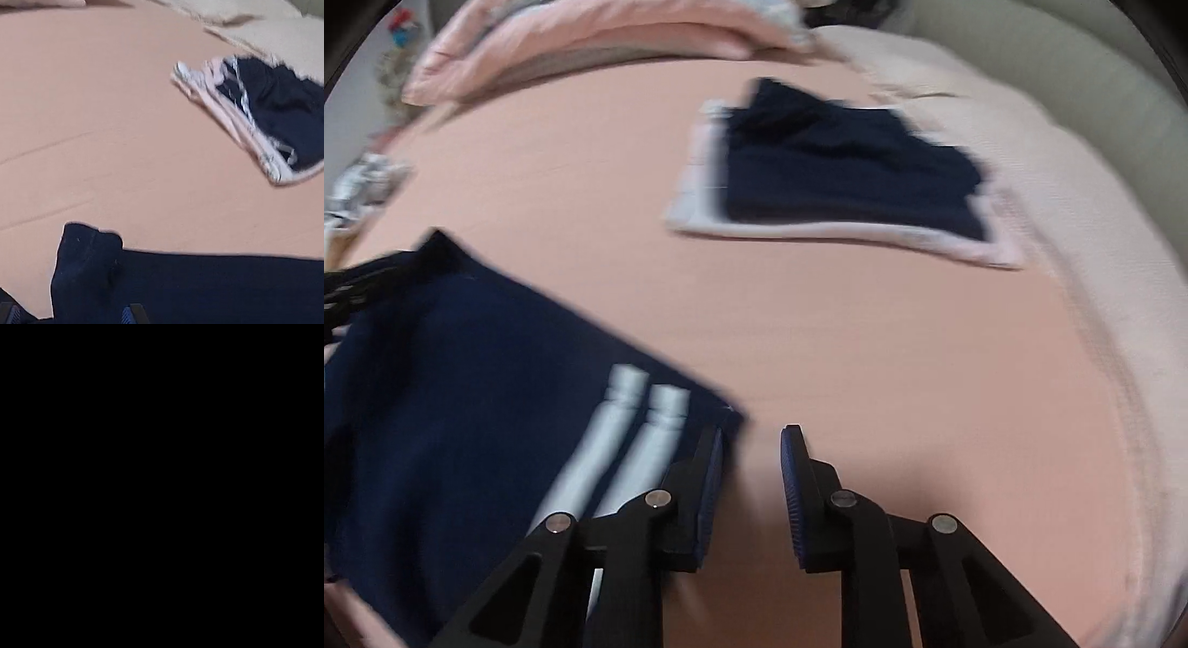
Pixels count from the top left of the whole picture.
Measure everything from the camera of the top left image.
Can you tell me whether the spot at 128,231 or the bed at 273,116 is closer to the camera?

The spot at 128,231 is the nearer one.

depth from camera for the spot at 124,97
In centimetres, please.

Its depth is about 29.6 centimetres.

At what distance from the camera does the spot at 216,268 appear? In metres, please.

I'd estimate 0.176 metres.

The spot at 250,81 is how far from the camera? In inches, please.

12.0 inches or so.

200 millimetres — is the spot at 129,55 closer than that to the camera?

no

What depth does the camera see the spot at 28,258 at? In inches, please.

About 6.0 inches from the camera.

